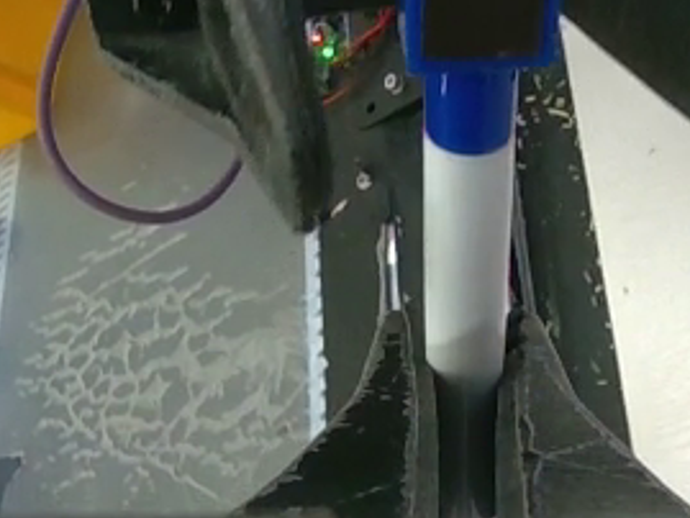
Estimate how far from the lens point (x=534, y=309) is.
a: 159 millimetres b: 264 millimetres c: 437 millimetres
c: 437 millimetres

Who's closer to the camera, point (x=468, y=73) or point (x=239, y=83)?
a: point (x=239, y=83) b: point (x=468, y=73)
b: point (x=468, y=73)

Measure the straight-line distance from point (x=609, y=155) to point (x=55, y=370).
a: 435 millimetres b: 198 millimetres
a: 435 millimetres

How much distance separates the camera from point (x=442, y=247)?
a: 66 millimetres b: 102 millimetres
b: 102 millimetres

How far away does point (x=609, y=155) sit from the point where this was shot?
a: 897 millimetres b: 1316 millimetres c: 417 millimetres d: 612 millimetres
c: 417 millimetres

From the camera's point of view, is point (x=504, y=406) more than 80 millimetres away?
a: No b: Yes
b: Yes

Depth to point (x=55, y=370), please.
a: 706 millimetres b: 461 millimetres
a: 706 millimetres

